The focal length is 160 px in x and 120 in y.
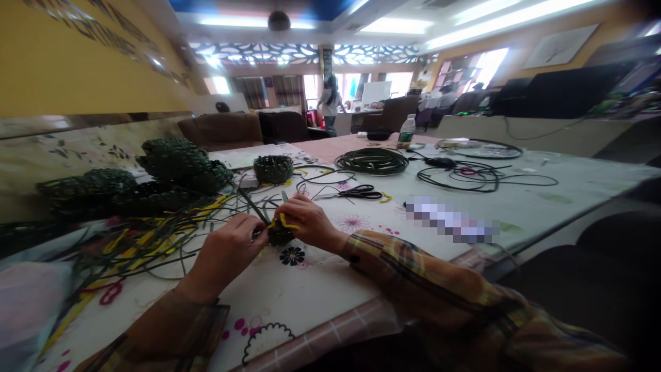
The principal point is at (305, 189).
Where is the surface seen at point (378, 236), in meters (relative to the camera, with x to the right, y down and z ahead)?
(0.129, 0.110, 0.283)

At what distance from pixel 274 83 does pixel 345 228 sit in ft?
19.191

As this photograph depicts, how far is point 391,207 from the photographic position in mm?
437

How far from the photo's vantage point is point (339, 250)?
9.71 inches

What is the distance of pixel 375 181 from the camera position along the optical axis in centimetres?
58.7

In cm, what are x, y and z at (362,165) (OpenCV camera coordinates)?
(23.1, -12.8, 65.1)

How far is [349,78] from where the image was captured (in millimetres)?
5575

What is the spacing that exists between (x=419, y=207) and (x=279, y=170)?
435 mm

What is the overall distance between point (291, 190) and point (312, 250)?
297 mm

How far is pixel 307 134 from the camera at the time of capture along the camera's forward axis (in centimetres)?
185.7

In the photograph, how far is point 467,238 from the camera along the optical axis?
13.78 inches

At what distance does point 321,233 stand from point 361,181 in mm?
416

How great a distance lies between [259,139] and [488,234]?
1.806 metres

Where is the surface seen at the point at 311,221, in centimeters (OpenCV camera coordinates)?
(0.9, 6.5, 24.7)

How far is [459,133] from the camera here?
6.006ft

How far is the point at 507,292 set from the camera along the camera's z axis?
194 millimetres

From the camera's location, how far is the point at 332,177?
2.043 ft
